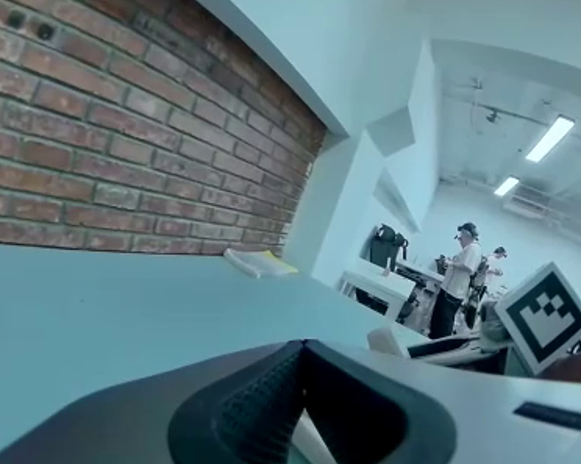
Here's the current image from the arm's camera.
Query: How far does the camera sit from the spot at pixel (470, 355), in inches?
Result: 6 in
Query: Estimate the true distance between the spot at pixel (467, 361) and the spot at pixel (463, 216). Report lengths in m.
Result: 5.87 m
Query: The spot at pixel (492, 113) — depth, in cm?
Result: 226 cm
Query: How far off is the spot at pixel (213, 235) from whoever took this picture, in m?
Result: 0.81 m
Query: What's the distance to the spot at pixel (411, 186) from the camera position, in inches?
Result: 100 in
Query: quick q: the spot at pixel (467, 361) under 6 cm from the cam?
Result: no
